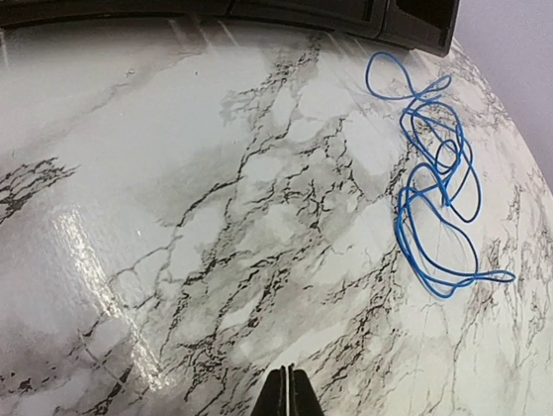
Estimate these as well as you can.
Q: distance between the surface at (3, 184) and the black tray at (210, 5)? Approximately 0.12 meters.
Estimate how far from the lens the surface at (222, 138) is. Approximately 0.15 meters.
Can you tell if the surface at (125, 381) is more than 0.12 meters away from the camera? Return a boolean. False
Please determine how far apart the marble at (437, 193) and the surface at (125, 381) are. Approximately 0.22 meters.
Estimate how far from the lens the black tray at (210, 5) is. Approximately 0.14 meters.
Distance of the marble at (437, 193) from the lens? Approximately 0.22 meters.
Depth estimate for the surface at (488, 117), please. Approximately 0.36 meters.
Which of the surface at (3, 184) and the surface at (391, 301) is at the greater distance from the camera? The surface at (391, 301).
